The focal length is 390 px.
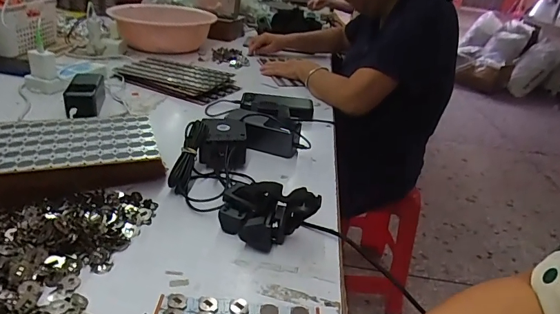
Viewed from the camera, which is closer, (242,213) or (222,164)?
(242,213)

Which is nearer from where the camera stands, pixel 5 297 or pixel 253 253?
pixel 5 297

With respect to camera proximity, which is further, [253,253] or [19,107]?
[19,107]

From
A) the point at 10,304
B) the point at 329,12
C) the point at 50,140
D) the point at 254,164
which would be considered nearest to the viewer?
the point at 10,304

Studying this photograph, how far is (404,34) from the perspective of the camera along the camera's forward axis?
2.718 ft

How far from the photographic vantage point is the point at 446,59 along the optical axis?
0.900 m

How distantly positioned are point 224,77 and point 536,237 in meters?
1.644

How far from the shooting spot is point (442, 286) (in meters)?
1.475

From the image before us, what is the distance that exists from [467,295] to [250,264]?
22.1cm

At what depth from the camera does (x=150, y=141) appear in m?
0.565

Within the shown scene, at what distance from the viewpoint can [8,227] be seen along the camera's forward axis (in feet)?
1.344

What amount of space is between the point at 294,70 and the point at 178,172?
2.050 feet

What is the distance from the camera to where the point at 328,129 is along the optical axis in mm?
806

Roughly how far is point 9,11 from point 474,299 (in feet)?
3.948

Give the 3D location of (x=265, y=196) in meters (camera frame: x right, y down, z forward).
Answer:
(-0.017, 0.047, 0.465)

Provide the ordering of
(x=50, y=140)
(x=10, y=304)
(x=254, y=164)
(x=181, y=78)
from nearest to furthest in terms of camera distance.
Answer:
(x=10, y=304) < (x=50, y=140) < (x=254, y=164) < (x=181, y=78)

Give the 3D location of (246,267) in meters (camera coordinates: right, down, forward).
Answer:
(-0.037, 0.124, 0.440)

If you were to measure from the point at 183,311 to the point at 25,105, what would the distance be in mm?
629

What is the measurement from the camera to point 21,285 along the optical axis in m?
0.375

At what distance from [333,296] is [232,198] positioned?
0.165 metres

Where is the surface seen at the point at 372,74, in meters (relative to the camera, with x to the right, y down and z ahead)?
(0.202, -0.182, 0.863)

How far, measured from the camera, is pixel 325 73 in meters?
0.957

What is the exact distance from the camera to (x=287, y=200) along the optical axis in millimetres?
453
